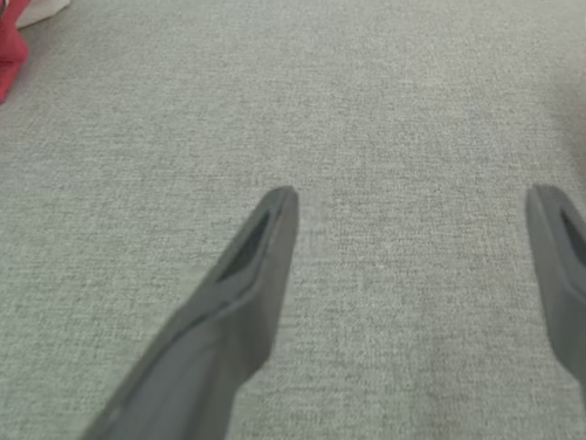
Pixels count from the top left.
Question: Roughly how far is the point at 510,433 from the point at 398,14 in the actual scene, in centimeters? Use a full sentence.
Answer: A string stretched from the point at 510,433 to the point at 398,14 would measure 26.2 centimeters.

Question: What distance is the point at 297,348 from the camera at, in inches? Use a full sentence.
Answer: From the lens, the point at 297,348 is about 6.9 inches away.

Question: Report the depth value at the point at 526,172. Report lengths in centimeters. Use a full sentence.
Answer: The camera sees the point at 526,172 at a depth of 21.7 centimeters.

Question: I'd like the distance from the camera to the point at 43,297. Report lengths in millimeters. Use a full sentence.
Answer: The depth of the point at 43,297 is 197 millimeters.

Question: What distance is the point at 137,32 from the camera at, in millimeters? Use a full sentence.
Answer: The point at 137,32 sits 326 millimeters from the camera.

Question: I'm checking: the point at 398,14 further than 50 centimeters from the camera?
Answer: nope

